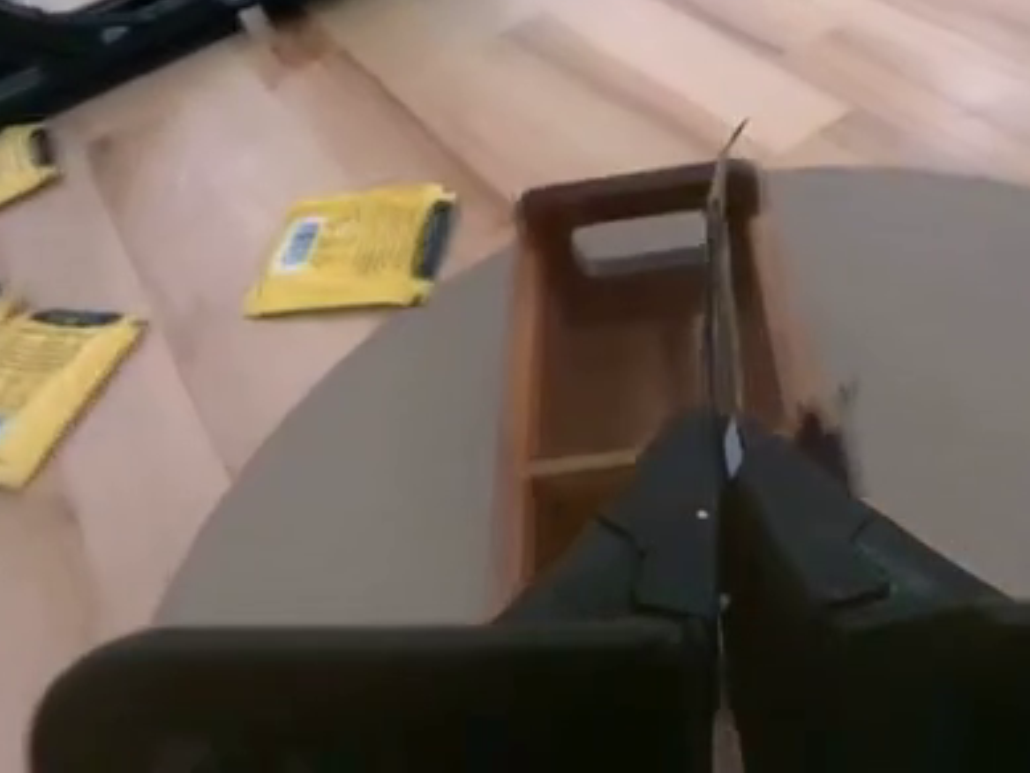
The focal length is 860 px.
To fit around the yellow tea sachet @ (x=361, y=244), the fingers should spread 0.071 m.
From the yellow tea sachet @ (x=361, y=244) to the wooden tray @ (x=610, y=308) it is 0.120 m.
